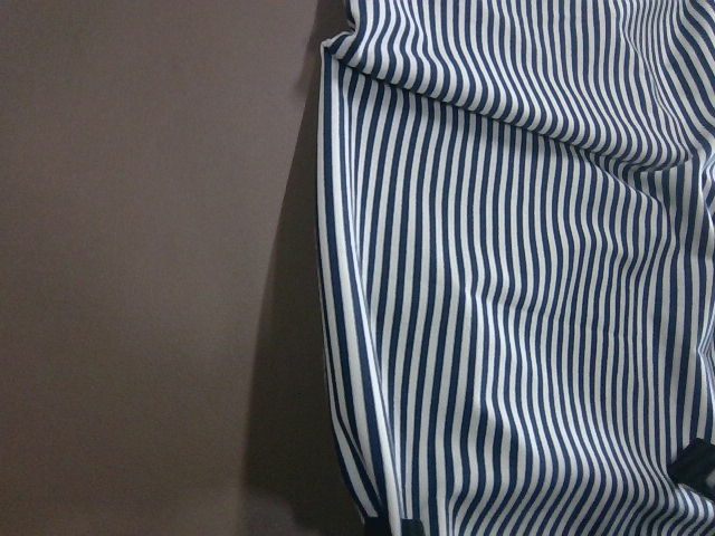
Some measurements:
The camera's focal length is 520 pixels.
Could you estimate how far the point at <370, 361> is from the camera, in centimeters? 16.6 centimeters
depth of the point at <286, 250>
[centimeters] 19.6 centimeters
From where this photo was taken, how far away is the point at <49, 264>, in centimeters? 16.9 centimeters
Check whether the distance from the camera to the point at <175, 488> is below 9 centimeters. no
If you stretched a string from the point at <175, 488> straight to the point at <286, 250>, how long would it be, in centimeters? 8.9 centimeters
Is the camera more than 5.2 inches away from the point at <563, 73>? yes
